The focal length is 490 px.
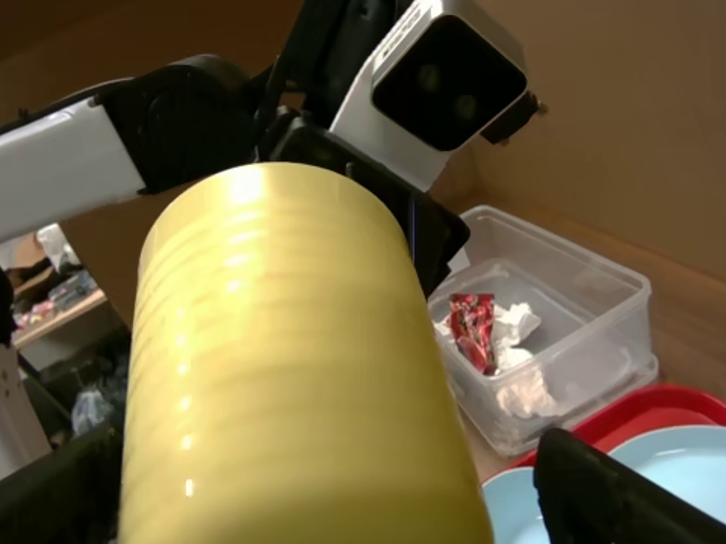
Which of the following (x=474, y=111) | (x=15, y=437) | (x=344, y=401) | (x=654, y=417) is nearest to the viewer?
(x=344, y=401)

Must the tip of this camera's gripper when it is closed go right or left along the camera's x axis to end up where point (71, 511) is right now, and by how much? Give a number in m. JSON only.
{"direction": "left", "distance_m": 0.039}

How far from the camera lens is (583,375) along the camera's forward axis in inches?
18.88

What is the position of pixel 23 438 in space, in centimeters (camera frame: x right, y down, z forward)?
(-27.2, 13.4, 37.1)

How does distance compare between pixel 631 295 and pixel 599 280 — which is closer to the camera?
pixel 631 295

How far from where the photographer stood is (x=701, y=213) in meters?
0.54

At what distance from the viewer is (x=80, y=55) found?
2.306 feet

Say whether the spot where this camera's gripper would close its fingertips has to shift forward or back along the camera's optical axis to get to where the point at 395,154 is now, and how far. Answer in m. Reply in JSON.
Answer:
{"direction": "forward", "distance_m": 0.096}

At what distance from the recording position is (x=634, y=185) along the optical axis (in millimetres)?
613

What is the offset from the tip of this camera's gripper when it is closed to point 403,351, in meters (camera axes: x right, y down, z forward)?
(0.014, -0.021, -0.008)

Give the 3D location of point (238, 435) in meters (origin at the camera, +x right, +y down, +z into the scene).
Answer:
(-0.018, 0.023, 0.068)

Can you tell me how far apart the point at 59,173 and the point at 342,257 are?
230 millimetres

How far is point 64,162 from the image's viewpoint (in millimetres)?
250

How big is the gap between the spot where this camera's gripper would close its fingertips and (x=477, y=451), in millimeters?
462

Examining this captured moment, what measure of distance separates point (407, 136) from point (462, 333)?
1.457ft

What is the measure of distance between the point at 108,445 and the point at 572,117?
26.98 inches

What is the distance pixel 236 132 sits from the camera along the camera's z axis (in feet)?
0.80

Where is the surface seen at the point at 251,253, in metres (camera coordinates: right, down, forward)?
(-0.021, -0.003, 0.090)

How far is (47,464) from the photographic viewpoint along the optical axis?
70mm

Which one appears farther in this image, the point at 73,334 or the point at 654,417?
the point at 73,334

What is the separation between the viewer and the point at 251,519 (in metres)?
0.06

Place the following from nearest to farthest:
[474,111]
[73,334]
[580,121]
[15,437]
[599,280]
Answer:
[474,111] → [15,437] → [599,280] → [580,121] → [73,334]

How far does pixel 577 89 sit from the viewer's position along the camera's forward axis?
0.61 metres

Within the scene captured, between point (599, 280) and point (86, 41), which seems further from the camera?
point (86, 41)

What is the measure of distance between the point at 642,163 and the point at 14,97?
0.86 meters

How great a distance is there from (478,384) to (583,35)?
0.40 metres

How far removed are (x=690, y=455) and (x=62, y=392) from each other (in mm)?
3147
